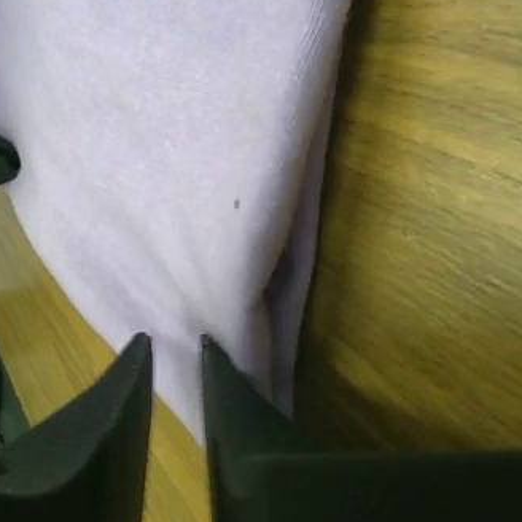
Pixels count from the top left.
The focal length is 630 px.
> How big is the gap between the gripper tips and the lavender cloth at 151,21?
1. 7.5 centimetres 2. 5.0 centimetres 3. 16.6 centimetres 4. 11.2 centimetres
1
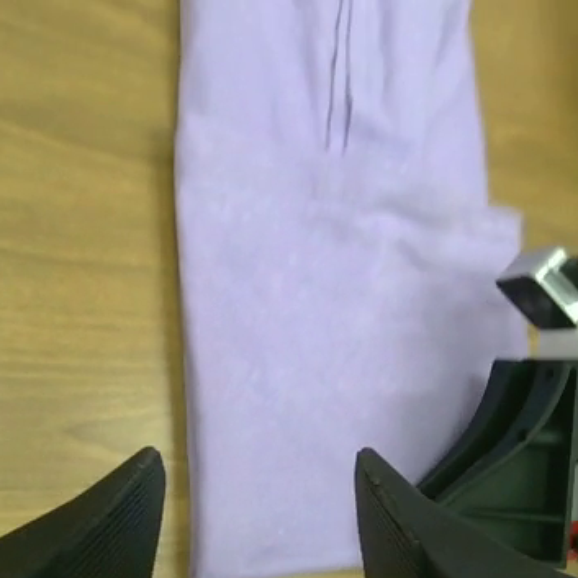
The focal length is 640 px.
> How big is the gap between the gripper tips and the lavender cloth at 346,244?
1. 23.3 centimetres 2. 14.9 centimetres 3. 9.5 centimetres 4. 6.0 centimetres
1
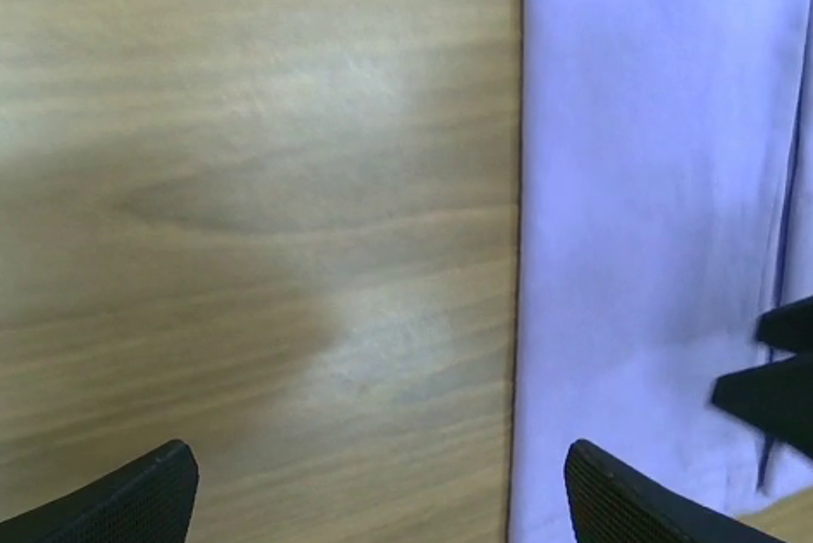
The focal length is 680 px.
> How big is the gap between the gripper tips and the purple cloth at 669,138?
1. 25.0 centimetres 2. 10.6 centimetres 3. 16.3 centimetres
3
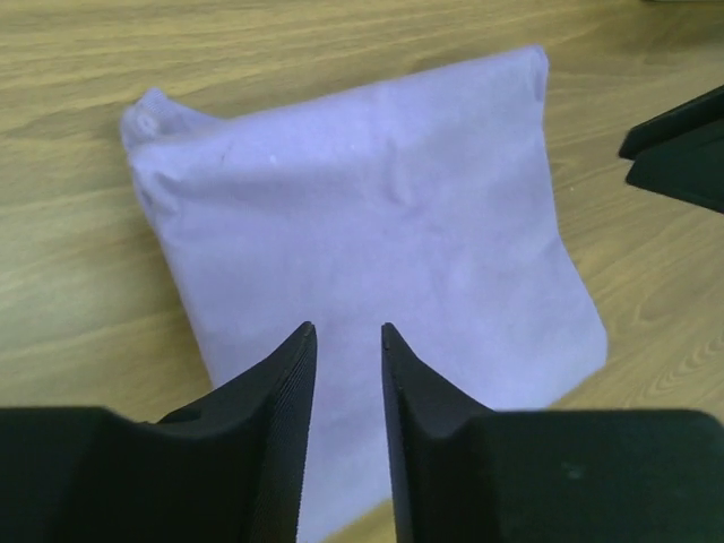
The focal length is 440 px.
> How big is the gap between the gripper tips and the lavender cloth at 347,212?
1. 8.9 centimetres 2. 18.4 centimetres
1
